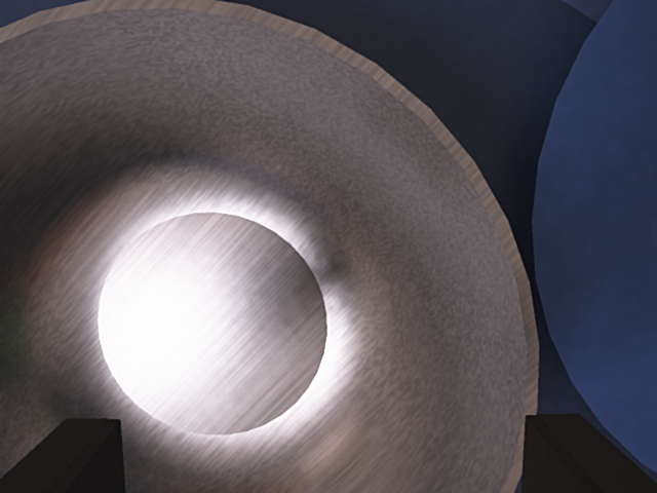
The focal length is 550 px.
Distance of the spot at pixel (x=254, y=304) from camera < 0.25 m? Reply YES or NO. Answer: YES
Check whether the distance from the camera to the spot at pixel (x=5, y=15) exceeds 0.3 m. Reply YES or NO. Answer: NO
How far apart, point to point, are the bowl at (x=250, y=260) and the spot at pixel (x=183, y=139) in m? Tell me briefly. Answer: Estimated: 0.045 m.
